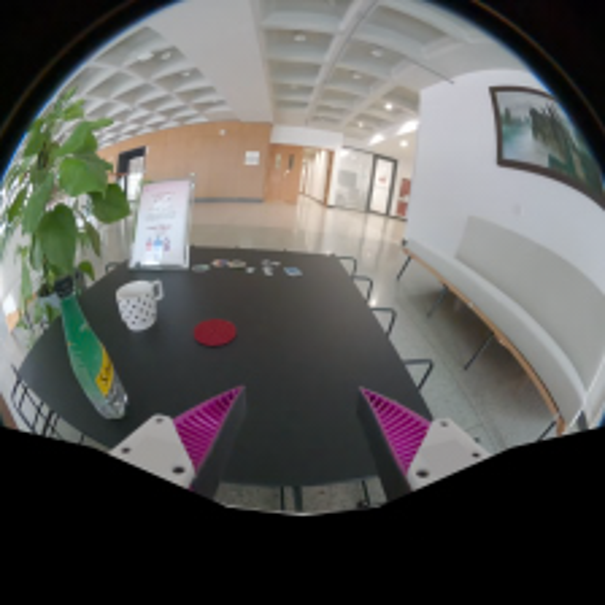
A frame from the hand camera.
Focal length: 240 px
* **distance camera to the small red round lid:** 453 millimeters.
* **the spot at pixel (144, 411) to the spot at pixel (282, 114) straight line:** 7209 millimeters.
* **true distance the long dark rectangular table located at (284, 365) to the spot at pixel (298, 106):** 6569 millimeters.
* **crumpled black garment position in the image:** Not in view.
